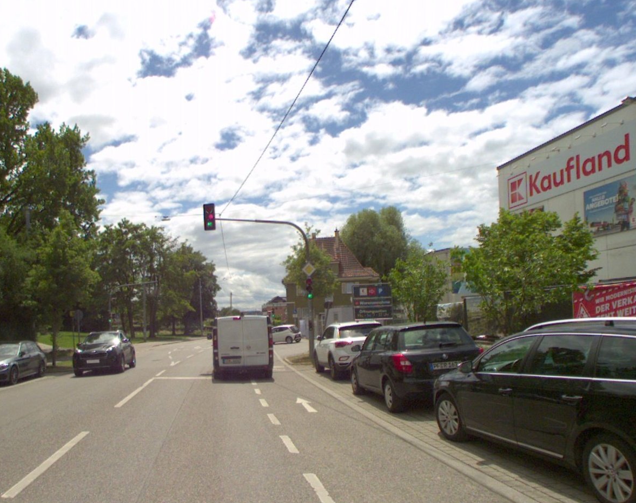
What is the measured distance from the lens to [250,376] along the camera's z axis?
647 inches

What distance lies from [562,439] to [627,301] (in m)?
14.5

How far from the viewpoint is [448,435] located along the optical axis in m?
7.05

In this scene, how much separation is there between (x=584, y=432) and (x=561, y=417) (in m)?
0.20

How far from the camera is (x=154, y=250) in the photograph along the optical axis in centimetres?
7187

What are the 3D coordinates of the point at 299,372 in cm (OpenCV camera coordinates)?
(-70, 395, 1725)

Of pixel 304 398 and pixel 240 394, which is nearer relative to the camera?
pixel 304 398

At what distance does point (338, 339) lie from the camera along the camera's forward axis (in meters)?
14.6

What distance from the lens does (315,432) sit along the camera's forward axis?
7.47 metres

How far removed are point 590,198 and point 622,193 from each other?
81.4 inches

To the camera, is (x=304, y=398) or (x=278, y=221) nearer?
(x=304, y=398)

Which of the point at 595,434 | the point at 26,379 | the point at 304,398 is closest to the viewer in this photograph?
the point at 595,434

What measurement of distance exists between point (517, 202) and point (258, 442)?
3519cm

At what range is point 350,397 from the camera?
11.0m

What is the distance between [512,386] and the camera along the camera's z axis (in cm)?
571

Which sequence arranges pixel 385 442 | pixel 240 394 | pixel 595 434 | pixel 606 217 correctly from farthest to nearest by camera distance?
pixel 606 217 > pixel 240 394 > pixel 385 442 > pixel 595 434

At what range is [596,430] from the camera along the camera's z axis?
4.63 metres

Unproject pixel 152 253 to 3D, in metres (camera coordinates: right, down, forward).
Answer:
(-23.29, 0.09, 70.58)

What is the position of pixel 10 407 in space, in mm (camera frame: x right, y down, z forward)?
(-6593, 3240, 9881)

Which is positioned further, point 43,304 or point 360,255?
point 360,255

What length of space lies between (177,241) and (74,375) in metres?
60.9

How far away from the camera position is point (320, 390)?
12.5 m

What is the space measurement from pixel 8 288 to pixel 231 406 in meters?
17.7
